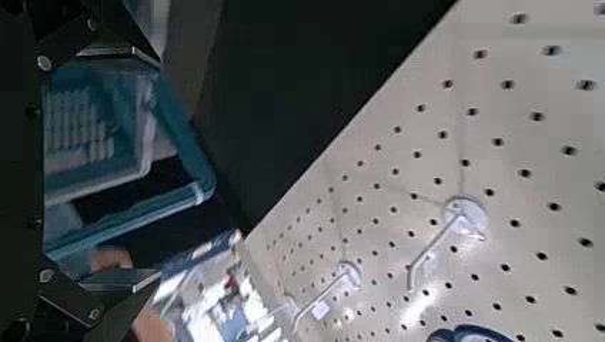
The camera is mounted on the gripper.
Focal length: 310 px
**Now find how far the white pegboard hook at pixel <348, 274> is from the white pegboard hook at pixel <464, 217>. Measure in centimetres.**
17.2 centimetres

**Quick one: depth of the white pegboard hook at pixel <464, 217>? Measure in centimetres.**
25.6 centimetres

